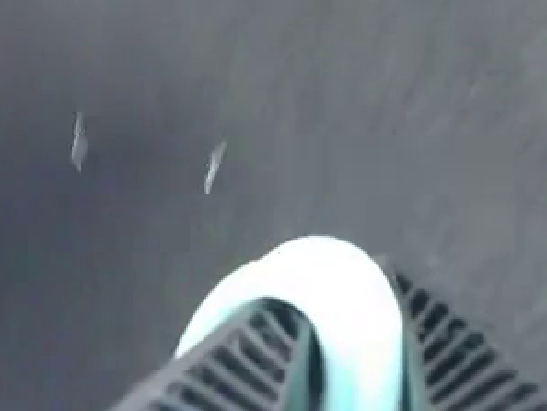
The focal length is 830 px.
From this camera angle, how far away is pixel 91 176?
0.958 ft

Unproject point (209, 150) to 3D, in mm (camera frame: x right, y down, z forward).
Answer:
(-21, -18, 275)

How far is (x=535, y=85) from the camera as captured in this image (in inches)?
9.21

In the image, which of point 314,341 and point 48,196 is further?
point 48,196

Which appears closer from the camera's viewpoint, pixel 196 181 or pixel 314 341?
pixel 314 341

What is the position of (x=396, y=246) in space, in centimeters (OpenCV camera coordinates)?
(3.8, 1.3, 25.5)

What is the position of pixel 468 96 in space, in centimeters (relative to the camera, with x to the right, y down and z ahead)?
(5.8, -3.2, 24.1)

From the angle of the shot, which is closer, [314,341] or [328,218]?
[314,341]

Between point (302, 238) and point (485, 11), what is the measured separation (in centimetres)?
9.0

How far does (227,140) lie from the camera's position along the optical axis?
0.893 feet

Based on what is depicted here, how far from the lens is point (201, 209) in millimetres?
279

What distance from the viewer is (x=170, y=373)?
0.349 feet

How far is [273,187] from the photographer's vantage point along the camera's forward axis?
10.55 inches

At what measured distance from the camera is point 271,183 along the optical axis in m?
0.27

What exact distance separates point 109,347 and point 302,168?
0.308ft

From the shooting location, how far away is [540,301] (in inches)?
9.43

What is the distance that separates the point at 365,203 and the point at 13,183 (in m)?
0.12

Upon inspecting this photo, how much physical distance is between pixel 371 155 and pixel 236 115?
0.152 feet

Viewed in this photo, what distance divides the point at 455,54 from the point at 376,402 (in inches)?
5.91

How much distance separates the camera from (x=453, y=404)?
0.319 ft

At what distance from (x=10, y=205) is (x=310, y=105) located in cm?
11.5
